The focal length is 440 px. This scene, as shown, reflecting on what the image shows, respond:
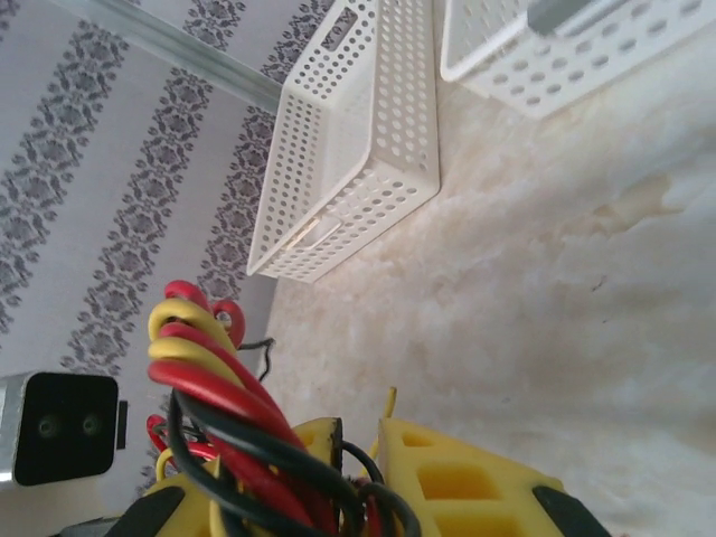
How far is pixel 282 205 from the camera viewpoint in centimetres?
57.5

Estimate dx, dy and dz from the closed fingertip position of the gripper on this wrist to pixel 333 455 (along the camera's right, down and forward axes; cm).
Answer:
(-0.5, 0.0, -0.8)

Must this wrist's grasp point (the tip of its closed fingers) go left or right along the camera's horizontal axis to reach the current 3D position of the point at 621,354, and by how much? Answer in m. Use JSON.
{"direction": "right", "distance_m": 0.126}

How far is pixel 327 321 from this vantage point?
0.485 m

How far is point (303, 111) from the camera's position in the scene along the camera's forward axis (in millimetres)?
662

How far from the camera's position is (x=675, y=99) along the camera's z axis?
226 millimetres

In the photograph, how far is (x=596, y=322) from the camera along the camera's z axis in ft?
0.742

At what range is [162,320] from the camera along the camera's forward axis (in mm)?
77

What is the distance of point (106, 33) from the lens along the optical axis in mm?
668

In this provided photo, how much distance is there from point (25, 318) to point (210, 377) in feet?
2.034

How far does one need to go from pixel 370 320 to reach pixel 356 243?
0.086 metres

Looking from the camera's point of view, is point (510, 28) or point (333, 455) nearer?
point (333, 455)

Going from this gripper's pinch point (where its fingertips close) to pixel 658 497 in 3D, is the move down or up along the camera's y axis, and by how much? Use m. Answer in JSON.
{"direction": "down", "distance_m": 0.058}

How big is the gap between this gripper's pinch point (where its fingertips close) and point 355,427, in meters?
0.303

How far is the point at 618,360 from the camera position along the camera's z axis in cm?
21.1

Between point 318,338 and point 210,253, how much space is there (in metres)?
0.290

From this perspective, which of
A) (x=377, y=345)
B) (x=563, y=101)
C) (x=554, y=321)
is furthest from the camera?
(x=377, y=345)

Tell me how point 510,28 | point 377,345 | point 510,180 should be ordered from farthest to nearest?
point 377,345
point 510,180
point 510,28

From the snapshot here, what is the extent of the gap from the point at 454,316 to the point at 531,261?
0.070 meters

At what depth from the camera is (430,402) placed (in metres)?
0.312

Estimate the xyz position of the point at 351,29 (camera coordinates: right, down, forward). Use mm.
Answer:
(-8, -321, 576)

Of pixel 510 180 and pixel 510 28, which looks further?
pixel 510 180

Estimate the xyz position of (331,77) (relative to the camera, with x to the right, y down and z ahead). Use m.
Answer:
(-0.039, -0.286, 0.641)

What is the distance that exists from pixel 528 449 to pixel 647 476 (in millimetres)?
60

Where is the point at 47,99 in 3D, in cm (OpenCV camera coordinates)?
(-43.3, -24.3, 60.6)

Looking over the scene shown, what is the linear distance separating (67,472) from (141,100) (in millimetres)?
653

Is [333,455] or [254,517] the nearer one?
[254,517]
